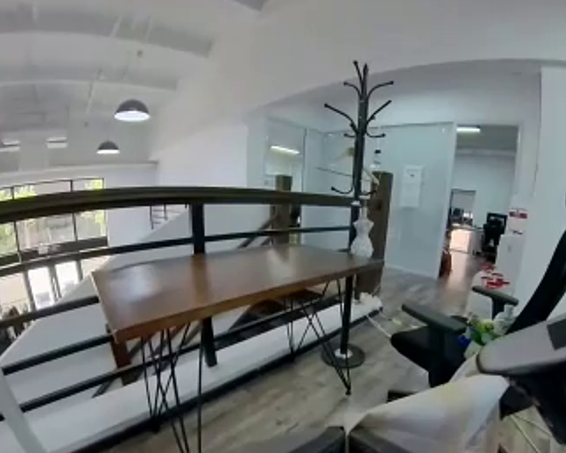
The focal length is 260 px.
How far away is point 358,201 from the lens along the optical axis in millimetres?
1486

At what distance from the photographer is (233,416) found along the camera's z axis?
109.5cm

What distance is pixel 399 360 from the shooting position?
149.9cm

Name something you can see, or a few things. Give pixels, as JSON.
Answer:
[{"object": "cloth", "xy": [438, 404]}, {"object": "coat rack", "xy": [362, 171]}]

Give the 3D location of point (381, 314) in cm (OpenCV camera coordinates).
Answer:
(89.5, 79.0, 222.2)

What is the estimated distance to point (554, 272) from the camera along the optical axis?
1.509 ft

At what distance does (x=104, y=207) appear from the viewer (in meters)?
0.766

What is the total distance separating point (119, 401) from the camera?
1.146 m

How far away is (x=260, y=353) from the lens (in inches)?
58.68

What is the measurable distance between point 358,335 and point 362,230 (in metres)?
0.925

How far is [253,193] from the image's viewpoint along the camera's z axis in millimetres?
1073

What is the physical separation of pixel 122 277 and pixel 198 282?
27.6cm

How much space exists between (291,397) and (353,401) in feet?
1.108

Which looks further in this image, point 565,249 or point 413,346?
point 413,346

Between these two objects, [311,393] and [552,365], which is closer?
[552,365]

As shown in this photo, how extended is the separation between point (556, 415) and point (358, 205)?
143.2cm

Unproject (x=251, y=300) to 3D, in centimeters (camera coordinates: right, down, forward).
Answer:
(-8.7, 18.9, 68.6)
